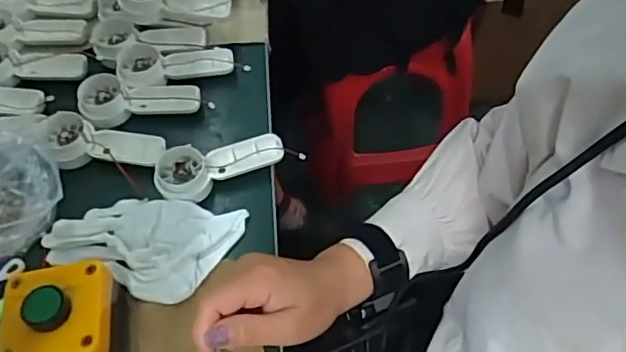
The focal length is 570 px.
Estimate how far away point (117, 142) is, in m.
0.498
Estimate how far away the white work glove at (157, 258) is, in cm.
46.4
